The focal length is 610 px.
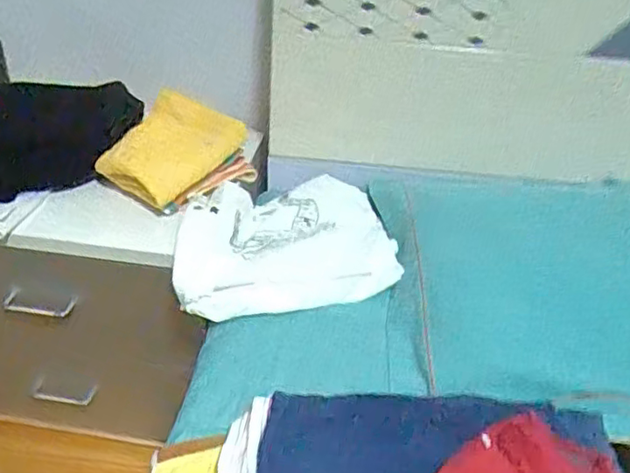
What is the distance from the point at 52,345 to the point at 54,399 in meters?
0.11

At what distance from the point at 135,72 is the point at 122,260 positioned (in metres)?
0.37

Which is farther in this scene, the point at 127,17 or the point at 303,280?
the point at 127,17

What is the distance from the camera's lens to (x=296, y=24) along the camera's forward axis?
101.2 centimetres

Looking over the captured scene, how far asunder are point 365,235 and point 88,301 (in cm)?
43.3

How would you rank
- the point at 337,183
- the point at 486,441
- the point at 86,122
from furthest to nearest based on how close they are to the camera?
the point at 86,122 → the point at 337,183 → the point at 486,441

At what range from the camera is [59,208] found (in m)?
0.92

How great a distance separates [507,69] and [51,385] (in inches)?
37.97

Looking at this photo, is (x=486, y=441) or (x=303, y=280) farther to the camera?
(x=303, y=280)

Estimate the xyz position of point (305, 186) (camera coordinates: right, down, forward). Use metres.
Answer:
(-0.015, -0.084, 1.026)

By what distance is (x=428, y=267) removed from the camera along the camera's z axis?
834 millimetres

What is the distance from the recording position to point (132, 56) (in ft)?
3.40

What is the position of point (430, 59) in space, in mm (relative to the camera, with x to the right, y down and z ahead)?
(196, -303, 1035)

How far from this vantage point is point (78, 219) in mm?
905

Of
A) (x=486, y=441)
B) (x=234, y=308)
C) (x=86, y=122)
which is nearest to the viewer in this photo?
(x=486, y=441)

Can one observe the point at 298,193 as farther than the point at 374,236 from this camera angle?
Yes

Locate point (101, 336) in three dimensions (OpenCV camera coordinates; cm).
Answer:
(-34.1, 15.9, 96.8)

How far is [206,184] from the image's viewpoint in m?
0.92

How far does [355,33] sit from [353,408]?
65.3cm

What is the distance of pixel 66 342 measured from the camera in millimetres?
989

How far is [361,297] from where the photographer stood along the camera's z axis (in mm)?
809

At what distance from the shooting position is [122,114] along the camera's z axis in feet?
3.69

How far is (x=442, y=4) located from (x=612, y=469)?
0.64 m
